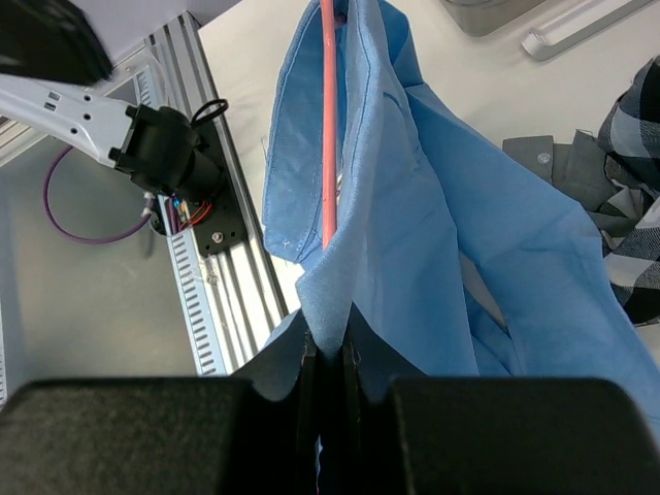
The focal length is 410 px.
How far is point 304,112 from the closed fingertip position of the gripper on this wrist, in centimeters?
8.8

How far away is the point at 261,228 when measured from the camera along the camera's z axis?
20.18 inches

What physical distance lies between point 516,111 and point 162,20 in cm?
56.5

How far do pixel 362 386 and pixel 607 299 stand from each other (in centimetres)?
28.3

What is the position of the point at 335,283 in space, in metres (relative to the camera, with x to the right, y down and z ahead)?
(0.000, 0.008, 0.108)

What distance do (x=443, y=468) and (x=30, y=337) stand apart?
29.88 inches

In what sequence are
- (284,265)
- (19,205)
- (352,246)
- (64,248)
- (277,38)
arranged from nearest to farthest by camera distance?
(352,246) → (284,265) → (277,38) → (64,248) → (19,205)

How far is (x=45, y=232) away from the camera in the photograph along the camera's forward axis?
650 millimetres

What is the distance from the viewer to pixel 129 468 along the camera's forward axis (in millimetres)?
29

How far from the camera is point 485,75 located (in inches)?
17.83

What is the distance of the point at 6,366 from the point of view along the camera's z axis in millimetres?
614

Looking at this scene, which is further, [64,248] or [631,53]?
[64,248]

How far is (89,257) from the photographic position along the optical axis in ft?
1.984

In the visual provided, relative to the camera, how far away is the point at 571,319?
1.004ft

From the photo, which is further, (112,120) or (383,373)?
(112,120)

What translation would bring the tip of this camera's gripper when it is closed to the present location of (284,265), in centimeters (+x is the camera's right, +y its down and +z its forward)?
(-5.9, -0.3, 34.1)

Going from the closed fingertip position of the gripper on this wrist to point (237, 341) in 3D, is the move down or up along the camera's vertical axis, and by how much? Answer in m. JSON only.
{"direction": "down", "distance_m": 0.090}

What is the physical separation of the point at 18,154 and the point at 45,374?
408mm

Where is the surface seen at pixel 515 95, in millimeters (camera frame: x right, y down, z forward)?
(197, -171, 437)

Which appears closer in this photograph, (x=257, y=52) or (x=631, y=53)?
(x=631, y=53)

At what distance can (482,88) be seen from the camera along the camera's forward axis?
45.1 centimetres

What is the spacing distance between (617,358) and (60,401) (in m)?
0.351

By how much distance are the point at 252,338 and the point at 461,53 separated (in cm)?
41.8

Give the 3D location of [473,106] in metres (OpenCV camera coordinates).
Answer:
(0.157, -0.163, 0.450)

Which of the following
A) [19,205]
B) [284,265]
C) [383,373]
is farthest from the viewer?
[19,205]

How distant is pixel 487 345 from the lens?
36.5cm

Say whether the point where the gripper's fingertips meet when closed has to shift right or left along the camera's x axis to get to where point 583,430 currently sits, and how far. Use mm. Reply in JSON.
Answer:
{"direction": "right", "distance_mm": 21}
